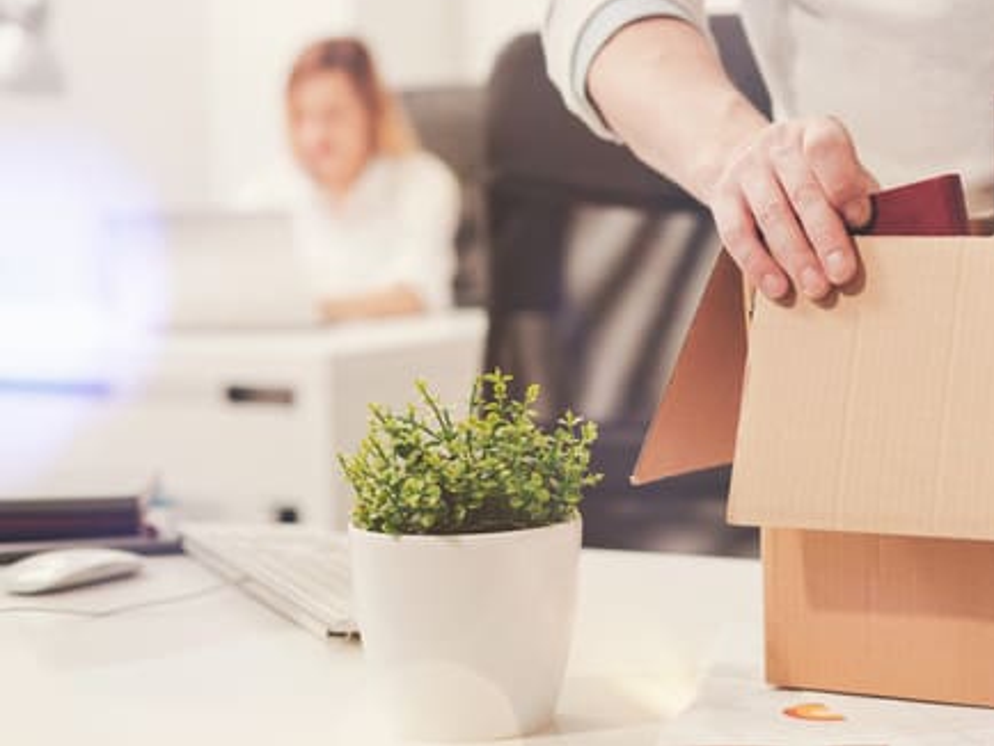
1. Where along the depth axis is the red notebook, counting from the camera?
Around 1.47 metres.
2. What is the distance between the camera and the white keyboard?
The depth is 1.79 metres.
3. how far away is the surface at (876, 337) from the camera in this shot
Estimated at 1.44 metres.
